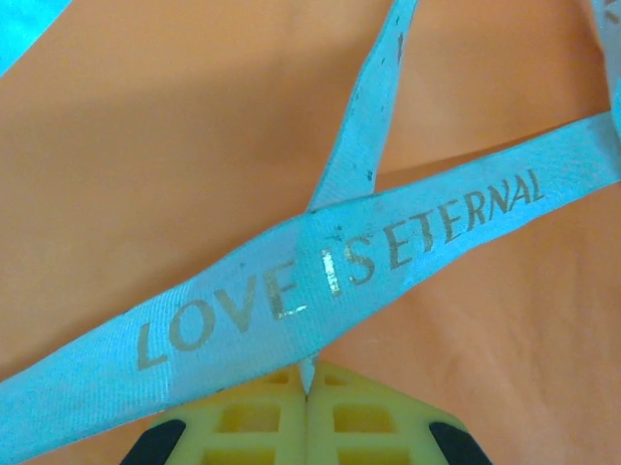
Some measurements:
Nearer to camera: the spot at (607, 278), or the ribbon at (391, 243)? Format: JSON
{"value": "ribbon at (391, 243)"}
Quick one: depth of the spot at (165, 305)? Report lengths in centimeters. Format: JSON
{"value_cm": 10.5}
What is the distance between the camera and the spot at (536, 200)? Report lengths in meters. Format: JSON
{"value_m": 0.133}
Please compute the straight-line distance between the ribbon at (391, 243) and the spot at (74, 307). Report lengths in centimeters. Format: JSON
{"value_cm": 9.6}
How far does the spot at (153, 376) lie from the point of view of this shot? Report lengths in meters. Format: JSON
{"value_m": 0.095}
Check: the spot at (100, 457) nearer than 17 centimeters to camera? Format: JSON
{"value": true}
